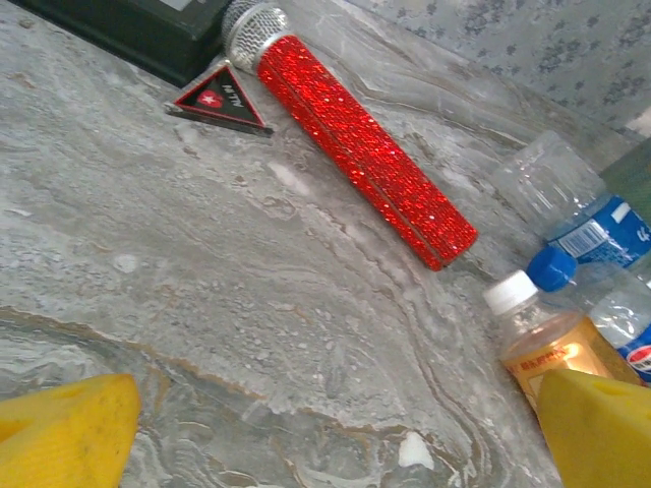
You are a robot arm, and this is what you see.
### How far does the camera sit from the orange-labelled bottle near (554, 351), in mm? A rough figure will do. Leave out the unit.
221

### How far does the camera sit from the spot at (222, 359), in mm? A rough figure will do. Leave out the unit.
195

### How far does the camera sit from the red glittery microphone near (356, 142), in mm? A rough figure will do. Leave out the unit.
257

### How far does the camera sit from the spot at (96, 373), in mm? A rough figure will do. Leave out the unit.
171

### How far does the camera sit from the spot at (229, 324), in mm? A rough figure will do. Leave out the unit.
204

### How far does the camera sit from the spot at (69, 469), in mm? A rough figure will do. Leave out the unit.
72

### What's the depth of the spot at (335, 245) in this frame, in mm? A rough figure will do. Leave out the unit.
254

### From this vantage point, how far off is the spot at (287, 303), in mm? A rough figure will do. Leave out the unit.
222

